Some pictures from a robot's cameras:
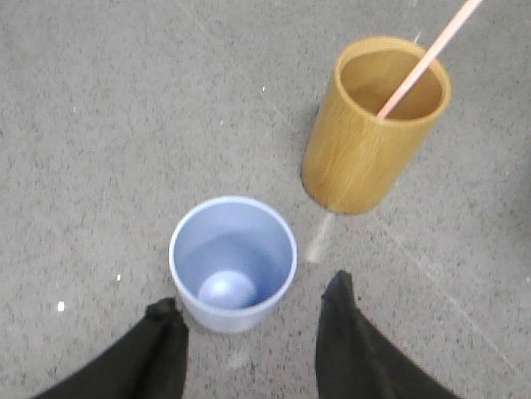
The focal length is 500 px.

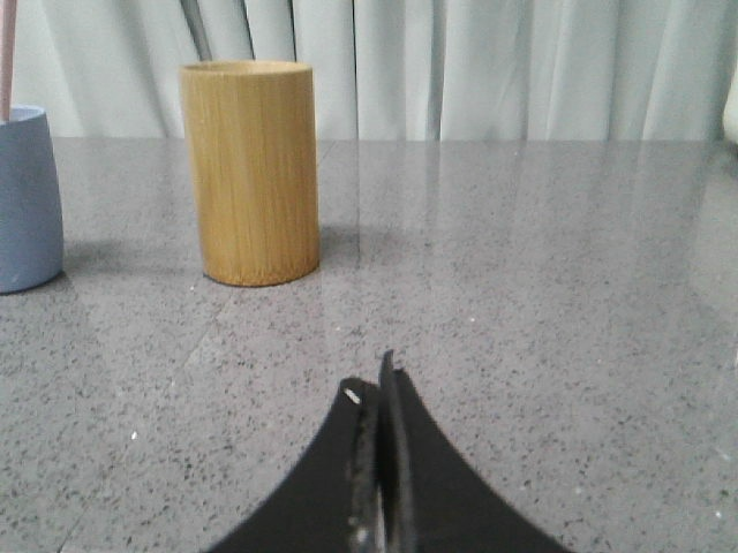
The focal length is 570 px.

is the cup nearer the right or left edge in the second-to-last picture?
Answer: right
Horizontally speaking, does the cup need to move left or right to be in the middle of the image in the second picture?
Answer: right
